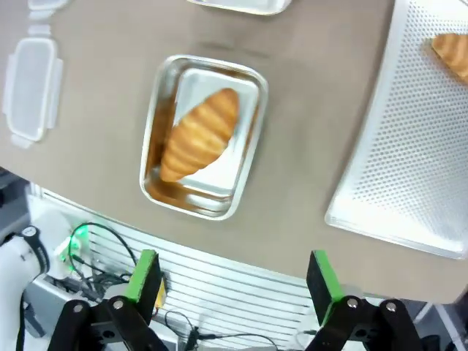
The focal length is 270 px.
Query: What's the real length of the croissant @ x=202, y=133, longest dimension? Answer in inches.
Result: Maybe 5.7 inches.
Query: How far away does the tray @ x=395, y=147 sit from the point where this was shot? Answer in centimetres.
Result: 31.7 centimetres.
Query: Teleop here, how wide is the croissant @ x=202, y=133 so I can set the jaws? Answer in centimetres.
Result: My estimate is 6.5 centimetres.
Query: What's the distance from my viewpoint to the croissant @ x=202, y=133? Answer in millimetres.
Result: Somewhere near 305 millimetres.
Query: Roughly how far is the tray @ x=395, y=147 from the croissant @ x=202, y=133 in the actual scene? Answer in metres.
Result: Around 0.260 metres.
